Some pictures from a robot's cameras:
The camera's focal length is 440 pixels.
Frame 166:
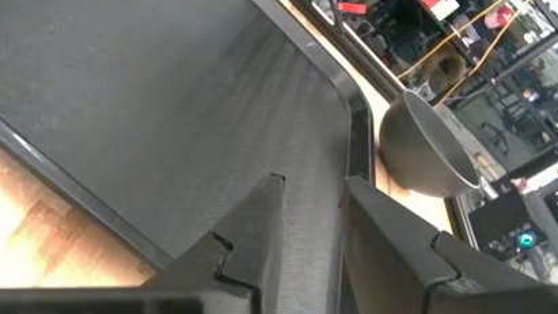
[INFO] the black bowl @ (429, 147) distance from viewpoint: 497 mm.
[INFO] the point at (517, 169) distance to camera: 3345 mm.
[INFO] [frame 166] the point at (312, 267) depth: 341 mm.
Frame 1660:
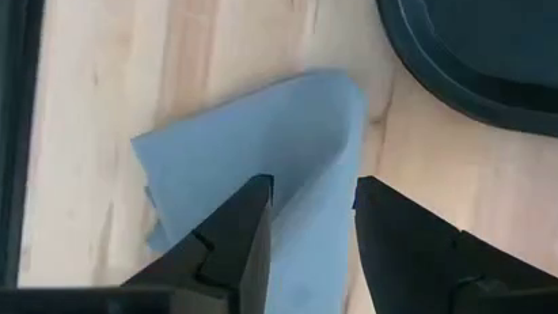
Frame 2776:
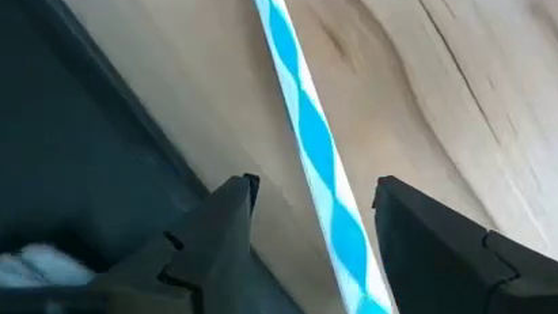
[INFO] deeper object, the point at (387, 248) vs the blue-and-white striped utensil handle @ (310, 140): The blue-and-white striped utensil handle @ (310, 140).
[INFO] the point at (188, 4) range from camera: 127 mm.
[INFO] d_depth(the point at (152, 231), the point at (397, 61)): 41 mm.
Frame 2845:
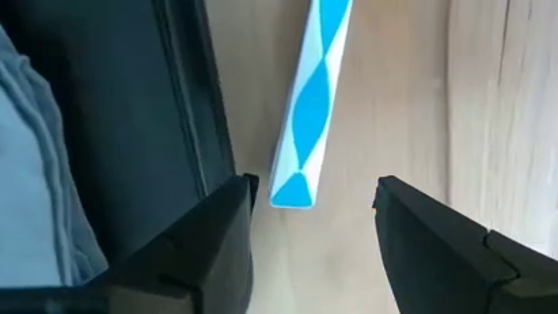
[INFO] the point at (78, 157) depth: 163 mm.
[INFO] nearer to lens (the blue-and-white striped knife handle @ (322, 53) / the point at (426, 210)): The point at (426, 210).
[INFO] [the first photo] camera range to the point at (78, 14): 298 mm.
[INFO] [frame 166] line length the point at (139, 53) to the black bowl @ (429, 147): 330 mm.
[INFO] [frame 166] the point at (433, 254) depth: 68 mm.
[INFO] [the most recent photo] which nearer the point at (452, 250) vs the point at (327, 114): The point at (452, 250).
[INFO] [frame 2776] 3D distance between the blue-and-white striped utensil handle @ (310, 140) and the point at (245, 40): 35 mm.
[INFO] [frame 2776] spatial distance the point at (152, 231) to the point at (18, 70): 73 mm.
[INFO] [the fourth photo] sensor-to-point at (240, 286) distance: 95 mm.
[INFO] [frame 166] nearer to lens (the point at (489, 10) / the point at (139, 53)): The point at (139, 53).
